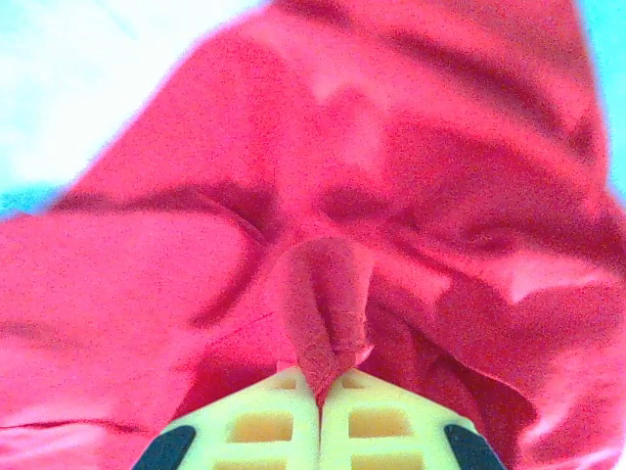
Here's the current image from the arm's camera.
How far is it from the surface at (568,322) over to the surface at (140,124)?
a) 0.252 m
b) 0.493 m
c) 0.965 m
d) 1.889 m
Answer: a)
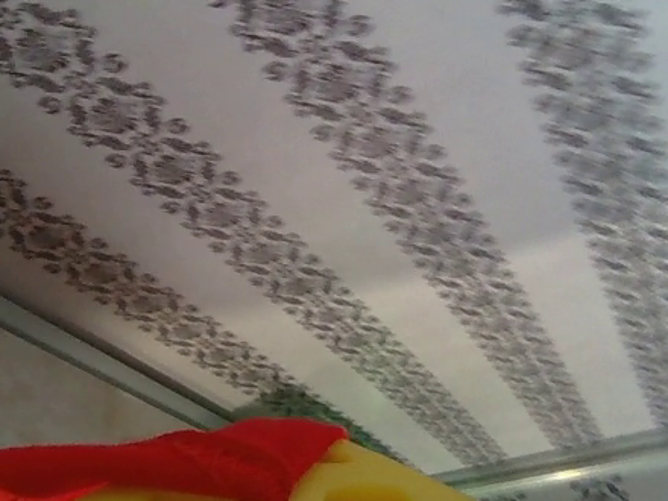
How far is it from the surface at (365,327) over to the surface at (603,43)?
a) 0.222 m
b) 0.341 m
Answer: b)
